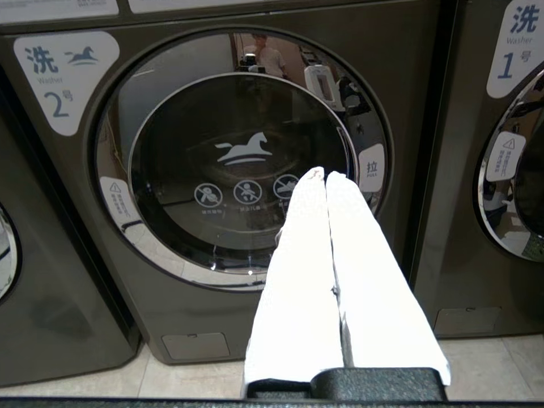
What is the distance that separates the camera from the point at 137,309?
2.952ft

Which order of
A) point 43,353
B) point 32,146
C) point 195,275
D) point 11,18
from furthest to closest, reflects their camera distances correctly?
point 43,353 → point 195,275 → point 32,146 → point 11,18

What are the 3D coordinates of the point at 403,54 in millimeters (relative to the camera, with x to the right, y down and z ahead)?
(209, -236, 581)

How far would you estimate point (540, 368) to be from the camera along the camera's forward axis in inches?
36.36

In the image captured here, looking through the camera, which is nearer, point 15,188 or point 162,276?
point 15,188

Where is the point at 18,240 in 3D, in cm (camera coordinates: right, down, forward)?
(-50.9, 7.4, 77.4)

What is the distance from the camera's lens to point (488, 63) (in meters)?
0.57

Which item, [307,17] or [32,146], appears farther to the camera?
[32,146]

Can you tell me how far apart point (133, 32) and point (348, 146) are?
0.38 m

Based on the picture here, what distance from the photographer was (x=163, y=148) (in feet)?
2.17

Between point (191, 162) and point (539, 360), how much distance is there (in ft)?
3.33

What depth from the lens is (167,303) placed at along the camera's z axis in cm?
88.2

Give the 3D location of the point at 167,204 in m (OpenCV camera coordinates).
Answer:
(-0.200, 0.002, 0.732)

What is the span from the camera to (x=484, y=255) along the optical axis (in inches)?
31.98

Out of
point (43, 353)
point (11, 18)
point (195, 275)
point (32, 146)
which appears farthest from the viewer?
point (43, 353)

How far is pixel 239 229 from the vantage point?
0.77m

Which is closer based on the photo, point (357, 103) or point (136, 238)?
point (357, 103)

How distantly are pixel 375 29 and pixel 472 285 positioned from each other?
2.131ft

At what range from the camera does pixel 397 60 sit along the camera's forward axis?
58.6 centimetres

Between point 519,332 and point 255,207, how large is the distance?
831mm

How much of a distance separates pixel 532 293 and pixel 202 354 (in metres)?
0.86

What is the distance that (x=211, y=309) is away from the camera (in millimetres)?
899

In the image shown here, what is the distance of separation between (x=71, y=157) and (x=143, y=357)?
0.67 metres
